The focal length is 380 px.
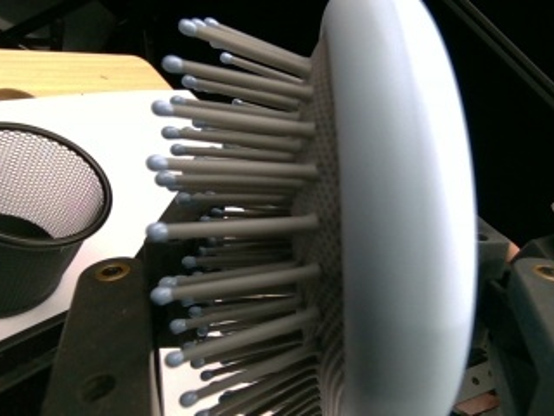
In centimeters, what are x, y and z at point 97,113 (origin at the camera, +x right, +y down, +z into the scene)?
(-20.4, -10.8, 43.2)

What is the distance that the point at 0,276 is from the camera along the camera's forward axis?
0.220 meters

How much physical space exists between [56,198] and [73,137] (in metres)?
0.140

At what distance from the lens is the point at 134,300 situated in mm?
72

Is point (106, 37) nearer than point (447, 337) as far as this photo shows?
No

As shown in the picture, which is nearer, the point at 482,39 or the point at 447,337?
the point at 447,337

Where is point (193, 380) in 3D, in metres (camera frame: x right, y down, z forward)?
(-0.069, 0.141, 0.309)

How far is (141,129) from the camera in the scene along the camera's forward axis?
46.5 cm

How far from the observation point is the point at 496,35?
36.23 inches

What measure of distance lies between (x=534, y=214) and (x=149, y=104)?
3.393 feet

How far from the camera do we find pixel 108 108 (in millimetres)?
449

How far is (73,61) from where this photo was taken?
499mm

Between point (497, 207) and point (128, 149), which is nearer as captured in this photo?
point (128, 149)

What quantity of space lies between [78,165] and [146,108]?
0.264 m

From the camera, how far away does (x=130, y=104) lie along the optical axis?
18.90 inches

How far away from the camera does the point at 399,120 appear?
0.051 metres

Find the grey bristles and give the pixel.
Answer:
(239, 226)

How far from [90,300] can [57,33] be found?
85.1 cm
